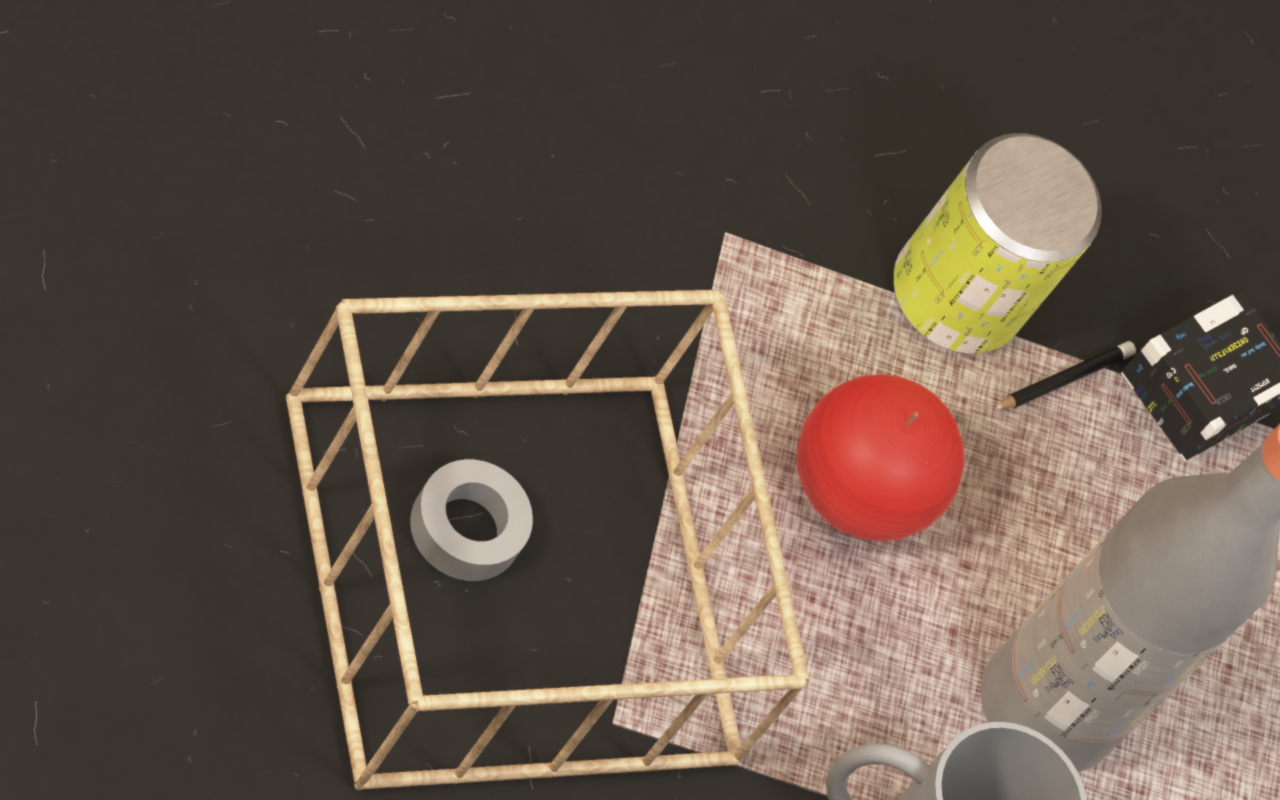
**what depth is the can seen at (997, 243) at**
2.39 m

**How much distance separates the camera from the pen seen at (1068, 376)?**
2.48 m

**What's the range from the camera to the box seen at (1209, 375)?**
2.47 m

